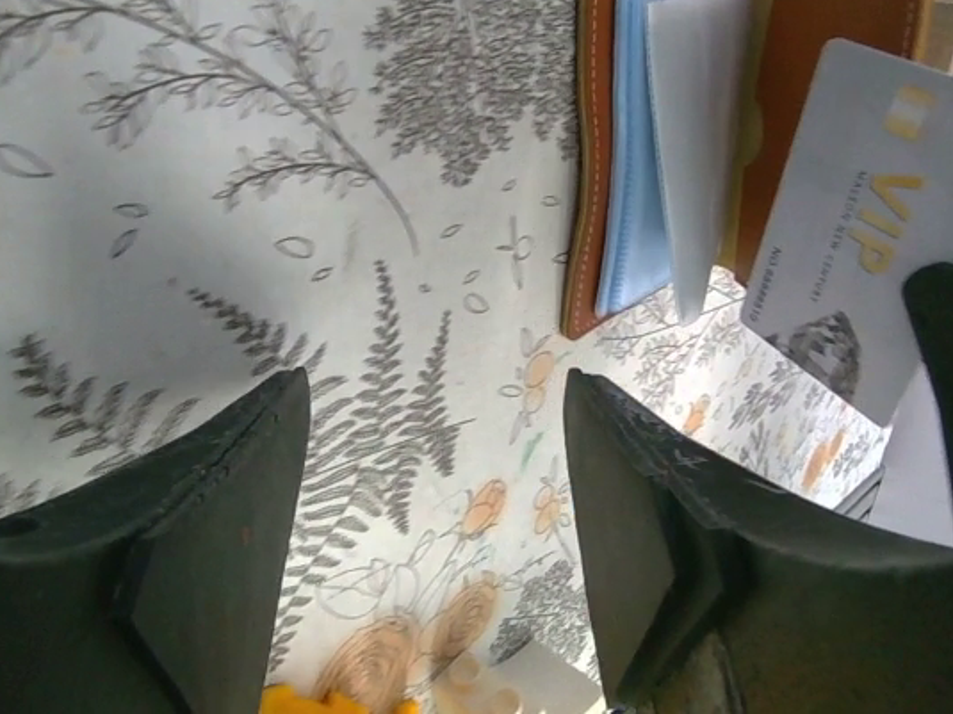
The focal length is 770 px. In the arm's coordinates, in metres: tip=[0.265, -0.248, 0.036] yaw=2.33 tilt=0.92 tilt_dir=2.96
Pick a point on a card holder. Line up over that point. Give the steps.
Card holder: at (822, 0)
Spot straight below the gripper: (349, 348)
Gap right in the picture ≈ 0.132 m
Gap up in the picture ≈ 0.071 m
Picture right, in the arm's axes = (cos(yaw), sin(yaw)) = (cos(2.33), sin(2.33)) = (-0.688, 0.725)
Picture up, in the arm's axes = (-sin(yaw), cos(yaw)) = (-0.725, -0.688)
Move = gap right × picture right + gap up × picture up = 0.132 × (-0.688, 0.725) + 0.071 × (-0.725, -0.688) = (-0.142, 0.047) m
Target = tip + move = (0.265, -0.248) + (-0.142, 0.047) = (0.123, -0.201) m
Distance to move = √((-0.142)² + 0.047²) = 0.150 m
Lined up before moving (within 0.02 m)? 0.150 ≥ 0.02, so no
